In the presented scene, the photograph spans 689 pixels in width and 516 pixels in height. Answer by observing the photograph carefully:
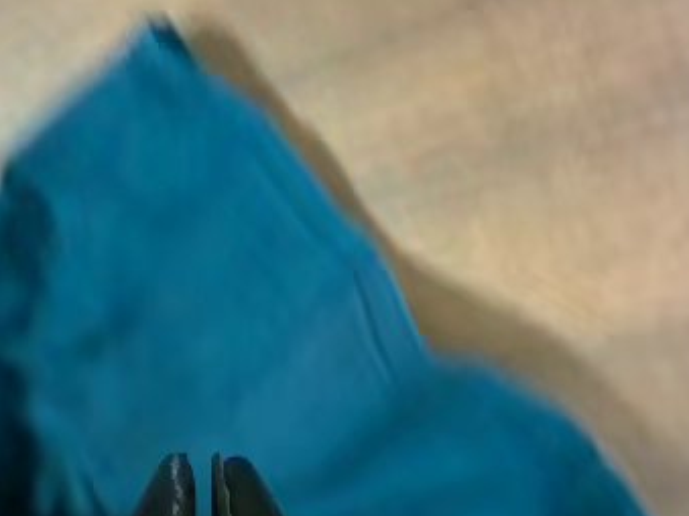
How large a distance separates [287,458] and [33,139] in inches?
5.98

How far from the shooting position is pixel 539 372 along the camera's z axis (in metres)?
0.189

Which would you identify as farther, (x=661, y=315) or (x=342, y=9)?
(x=342, y=9)

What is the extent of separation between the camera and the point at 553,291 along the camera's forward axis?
0.190m

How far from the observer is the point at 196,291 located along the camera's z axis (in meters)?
0.219

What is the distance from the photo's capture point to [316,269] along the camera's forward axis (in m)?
0.204

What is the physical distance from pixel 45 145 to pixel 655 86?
19.7cm

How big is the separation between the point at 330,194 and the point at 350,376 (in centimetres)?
5.8

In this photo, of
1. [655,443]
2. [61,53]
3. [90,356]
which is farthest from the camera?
[61,53]

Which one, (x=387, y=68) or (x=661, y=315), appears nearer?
(x=661, y=315)

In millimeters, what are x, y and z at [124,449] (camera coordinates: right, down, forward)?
(-77, 67, 222)

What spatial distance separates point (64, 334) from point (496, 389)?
15.1 cm

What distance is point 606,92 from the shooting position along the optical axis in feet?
0.632

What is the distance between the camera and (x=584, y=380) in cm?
18.6

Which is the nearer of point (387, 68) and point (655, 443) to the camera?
point (655, 443)

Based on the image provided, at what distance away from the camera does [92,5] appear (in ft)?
0.839

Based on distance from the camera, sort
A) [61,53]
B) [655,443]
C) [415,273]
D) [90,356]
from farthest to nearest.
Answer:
[61,53], [90,356], [415,273], [655,443]

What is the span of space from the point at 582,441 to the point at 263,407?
3.41 inches

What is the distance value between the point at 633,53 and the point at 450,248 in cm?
7.0

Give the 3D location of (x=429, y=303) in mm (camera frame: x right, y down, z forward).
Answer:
(24, 13, 200)

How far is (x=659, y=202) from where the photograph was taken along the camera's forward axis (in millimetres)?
186

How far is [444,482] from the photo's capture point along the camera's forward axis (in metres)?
0.180

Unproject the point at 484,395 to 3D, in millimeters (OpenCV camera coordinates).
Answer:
(35, 35, 180)
